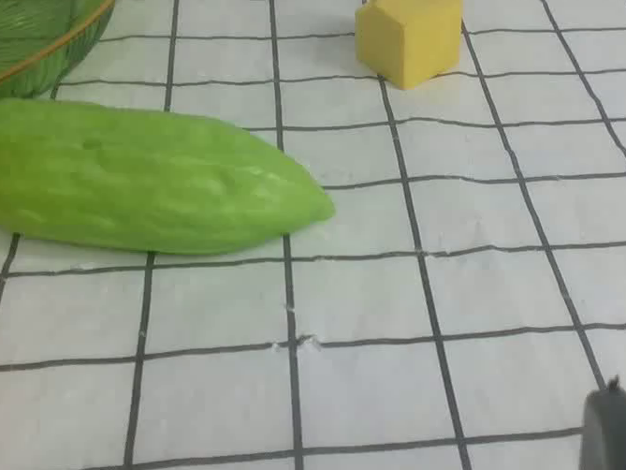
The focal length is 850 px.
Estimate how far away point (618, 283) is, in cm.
30.2
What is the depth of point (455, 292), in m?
0.295
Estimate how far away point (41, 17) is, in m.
0.417
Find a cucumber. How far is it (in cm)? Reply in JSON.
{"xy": [86, 174], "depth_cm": 27.8}
